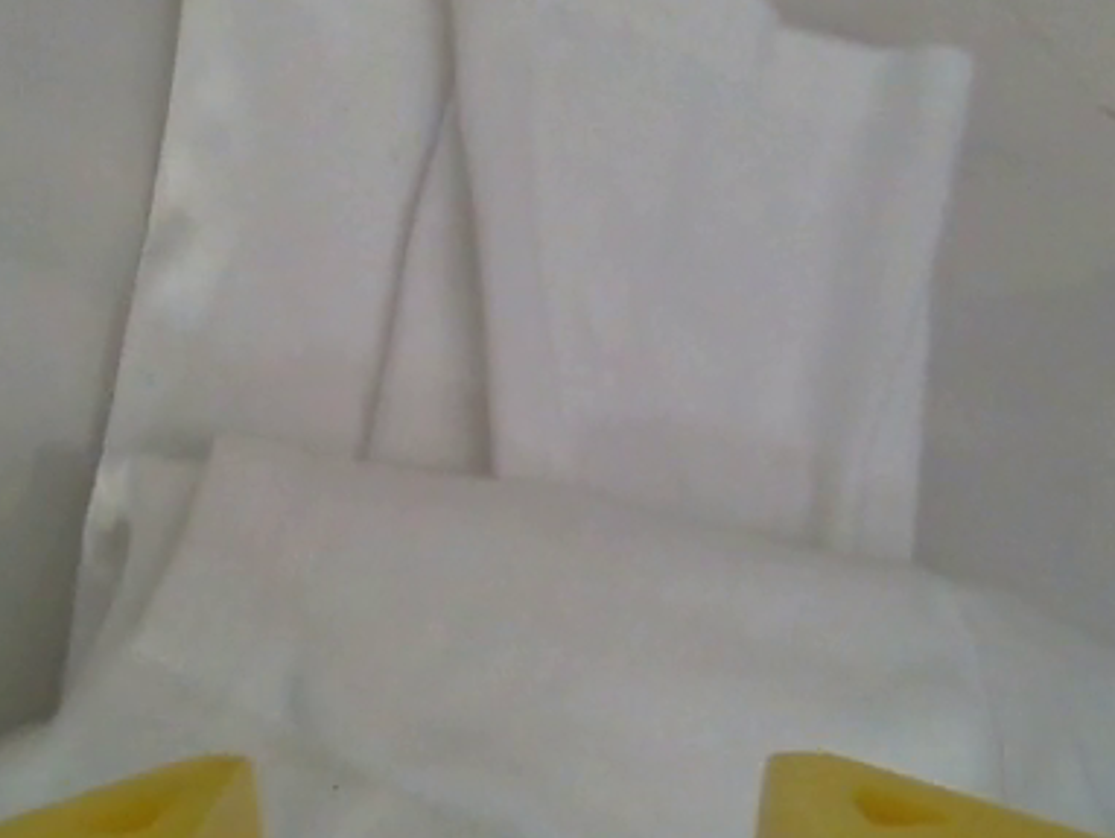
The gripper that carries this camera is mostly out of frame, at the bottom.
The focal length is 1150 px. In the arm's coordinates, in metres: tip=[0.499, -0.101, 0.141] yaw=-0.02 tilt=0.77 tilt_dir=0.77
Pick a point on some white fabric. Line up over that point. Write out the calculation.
White fabric: pixel (713, 185)
Spot straight below the gripper: (182, 673)
Gap right in the picture ≈ 0.132 m
Gap up in the picture ≈ 0.093 m
Picture right, in the arm's axes = (cos(yaw), sin(yaw)) = (cos(-0.02), sin(-0.02)) = (1.000, -0.020)
Picture up, in the arm's axes = (-sin(yaw), cos(yaw)) = (0.020, 1.000)
Move = gap right × picture right + gap up × picture up = 0.132 × (1.000, -0.020) + 0.093 × (0.020, 1.000) = (0.134, 0.090) m
Goal = tip + move = (0.499, -0.101) + (0.134, 0.090) = (0.633, -0.011) m
Length of the move = √(0.134² + 0.090²) = 0.161 m
Lined up already (within 0.02 m)? 0.161 ≥ 0.02, so no
